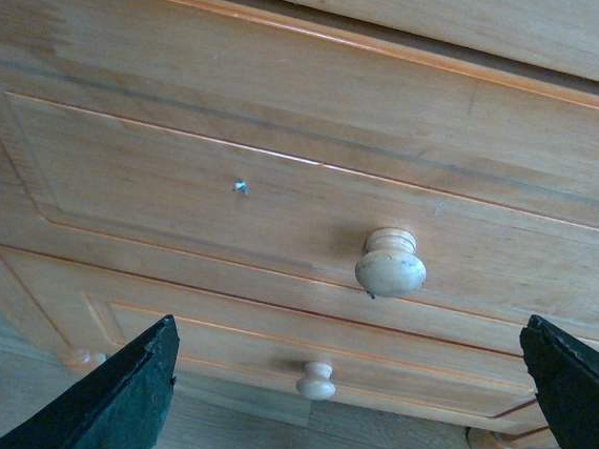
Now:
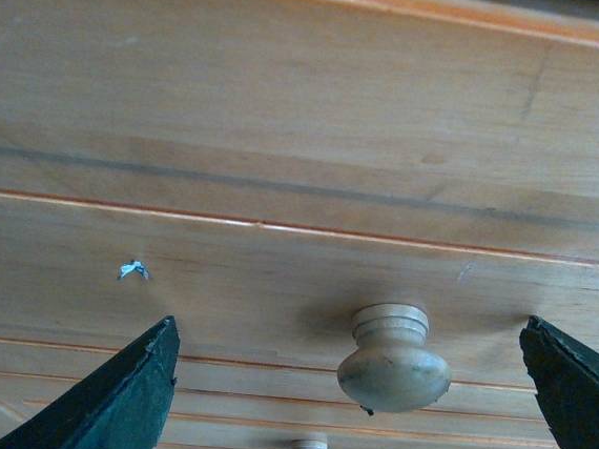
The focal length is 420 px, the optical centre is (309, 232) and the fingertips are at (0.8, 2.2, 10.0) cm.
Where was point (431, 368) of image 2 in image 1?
[413, 263]
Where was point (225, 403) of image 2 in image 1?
[262, 315]
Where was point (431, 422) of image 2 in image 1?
[416, 349]
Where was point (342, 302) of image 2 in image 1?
[362, 224]
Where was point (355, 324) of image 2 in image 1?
[369, 240]
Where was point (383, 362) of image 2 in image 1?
[384, 256]
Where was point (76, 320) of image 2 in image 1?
[186, 225]
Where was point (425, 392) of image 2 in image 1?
[408, 278]
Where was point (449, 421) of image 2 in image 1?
[429, 349]
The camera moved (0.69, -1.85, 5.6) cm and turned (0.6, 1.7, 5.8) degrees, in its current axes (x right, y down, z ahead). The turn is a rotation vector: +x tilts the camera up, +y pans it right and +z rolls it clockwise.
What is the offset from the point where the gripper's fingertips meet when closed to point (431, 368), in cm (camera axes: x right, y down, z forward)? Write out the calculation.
Same point in image 1: (413, 263)
Lens distortion: small
With the camera's turn undone = (413, 263) rotated by (-0.6, -1.7, -5.8) degrees = (403, 257)
Shift in y = 257 - 368 = -111 px
Pixels from centre = 257 - 232 = 25 px
Depth = (focal length * move down - pixels from centre * move ahead) / shift = (420 * (-1.85) - 25 * 5.6) / (-111) = (-777 - 140) / (-111) = -917 / (-111) = 8.3 cm
Right of the camera = (x - centre x) * depth / focal length = (431 - 309) * 8.3 / 420 = 2.4 cm
Down from the camera = (y - centre y) * depth / focal length = (368 - 232) * 8.3 / 420 = 2.7 cm
Offset = (right, down, depth) - fingertips = (2.4, 2.7, 8.3) - (0.8, 2.2, 10.0) = (1.6, 0.5, -1.7) cm
Would the fingertips close on that exact spot? yes
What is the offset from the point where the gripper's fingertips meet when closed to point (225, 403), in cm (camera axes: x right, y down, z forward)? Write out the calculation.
Same point in image 1: (262, 315)
Lens distortion: small
With the camera's turn undone = (262, 315) rotated by (-0.6, -1.7, -5.8) degrees = (258, 325)
Shift in y = 325 - 403 = -78 px
Pixels from centre = 325 - 232 = 93 px
Depth = (focal length * move down - pixels from centre * move ahead) / shift = (420 * (-1.85) - 93 * 5.6) / (-78) = (-777 - 520.8) / (-78) = -1297.8 / (-78) = 16.6 cm
Right of the camera = (x - centre x) * depth / focal length = (225 - 309) * 16.6 / 420 = -3.3 cm
Down from the camera = (y - centre y) * depth / focal length = (403 - 232) * 16.6 / 420 = 6.8 cm
Offset = (right, down, depth) - fingertips = (-3.3, 6.8, 16.6) - (0.8, 2.2, 10.0) = (-4.1, 4.6, 6.6) cm
Would the fingertips close on that exact spot? no
